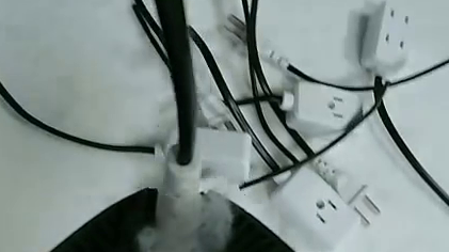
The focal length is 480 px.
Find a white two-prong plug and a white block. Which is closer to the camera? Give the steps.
White two-prong plug: pixel (171, 245), depth ≈ 12.0 cm
White block: pixel (217, 152), depth ≈ 28.3 cm
Compare the depths: 12.0 < 28.3
Answer: white two-prong plug
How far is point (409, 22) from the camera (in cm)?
35.1
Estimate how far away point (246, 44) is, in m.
0.335
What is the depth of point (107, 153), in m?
0.291
